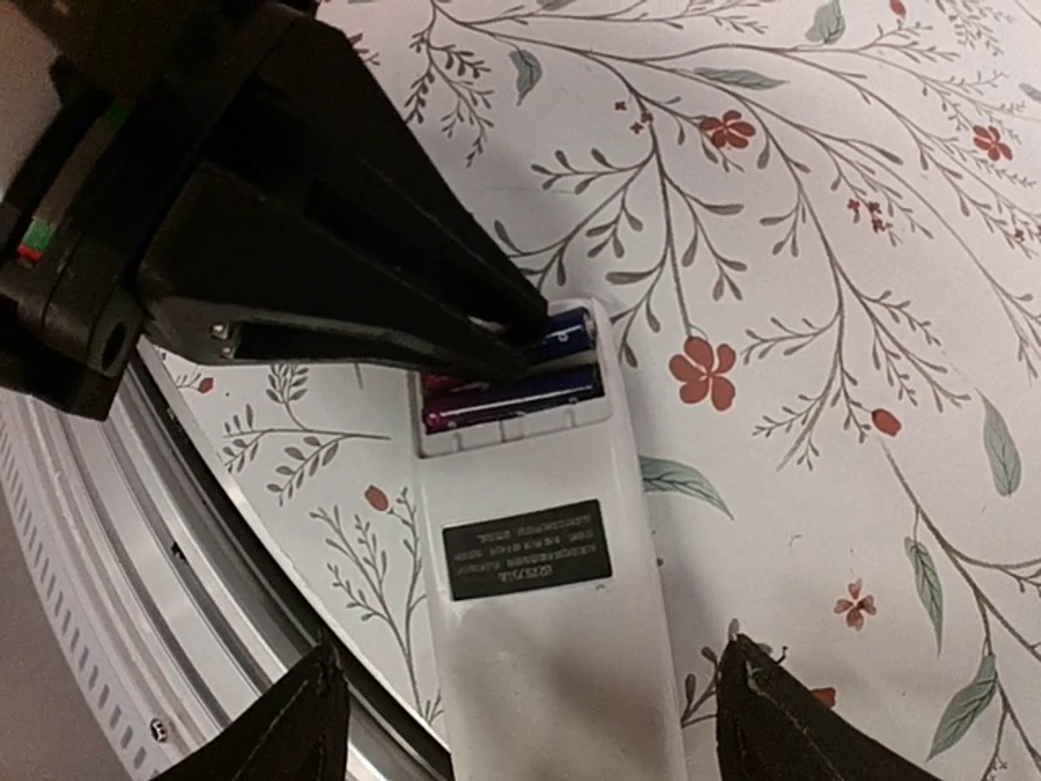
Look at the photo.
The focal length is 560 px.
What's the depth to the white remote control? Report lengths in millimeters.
111 millimetres.
